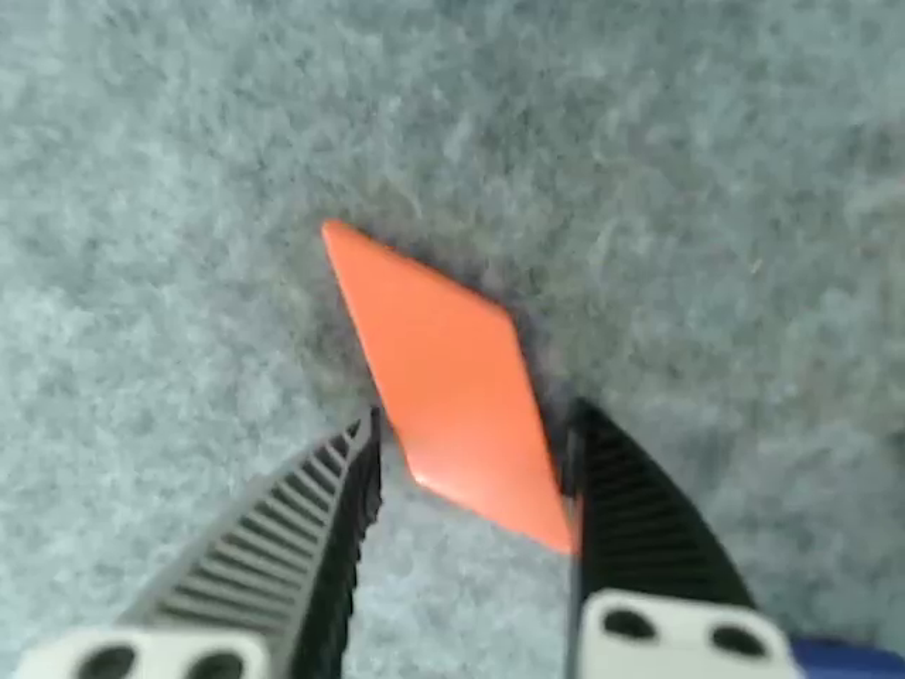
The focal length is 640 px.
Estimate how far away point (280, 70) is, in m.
0.101
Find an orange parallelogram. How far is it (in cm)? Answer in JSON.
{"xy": [441, 347], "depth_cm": 10.8}
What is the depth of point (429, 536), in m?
0.131
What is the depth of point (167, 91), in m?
0.102
